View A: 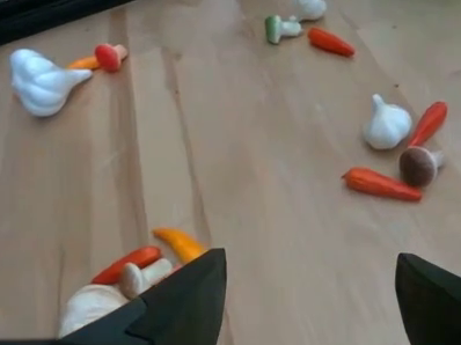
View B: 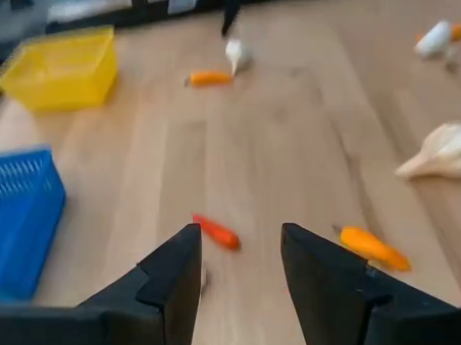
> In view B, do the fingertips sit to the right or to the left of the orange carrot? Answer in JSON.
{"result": "left"}
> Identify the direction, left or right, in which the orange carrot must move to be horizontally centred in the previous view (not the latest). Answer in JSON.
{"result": "left"}
